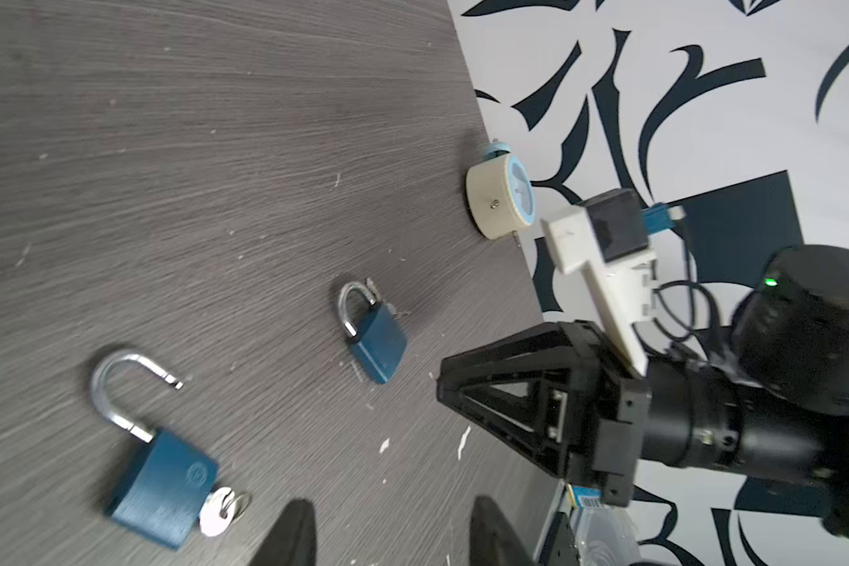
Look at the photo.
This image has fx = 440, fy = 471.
With respect to the open blue padlock near (162, 490), does the shackle near (125, 383) appear down or up in the frame?
1: up
2: down
1
What's the sideways direction that gets the gripper in line with the shackle near (125, 383)?
1: left
2: right
1
The open blue padlock near (162, 490) moves left: farther from gripper?
1: Yes
2: No
1
Does 4 centimeters of forward motion undershoot the open blue padlock near (162, 490), in terms of where the gripper's fingertips end up?
1: Yes
2: No
1
